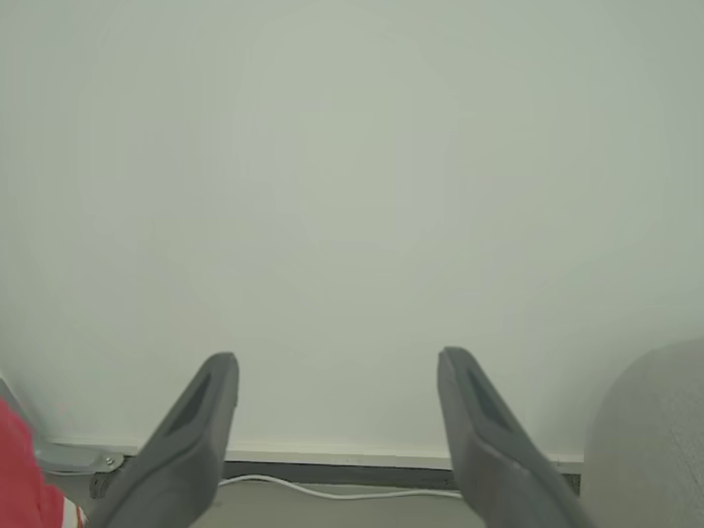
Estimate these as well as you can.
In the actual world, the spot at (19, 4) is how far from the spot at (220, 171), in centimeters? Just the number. 29.7
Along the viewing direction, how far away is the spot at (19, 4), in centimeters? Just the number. 59.0
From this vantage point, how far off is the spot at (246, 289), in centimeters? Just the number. 68.9
